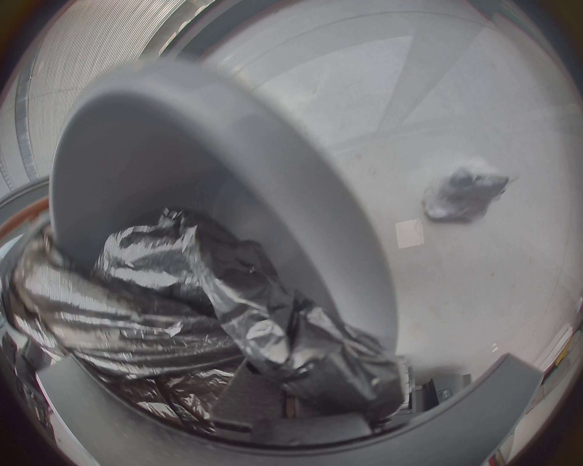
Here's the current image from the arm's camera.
Input: At what distance from the camera does point 431,289 appear?
A) 0.103 m B) 0.207 m
Output: B)
Input: Camera-to-point 375,106 range?
A) 0.161 m B) 0.088 m
Output: A)
Input: What depth does the camera see point 351,134 at?
A) 0.190 m B) 0.099 m C) 0.694 m D) 0.363 m
Output: A)
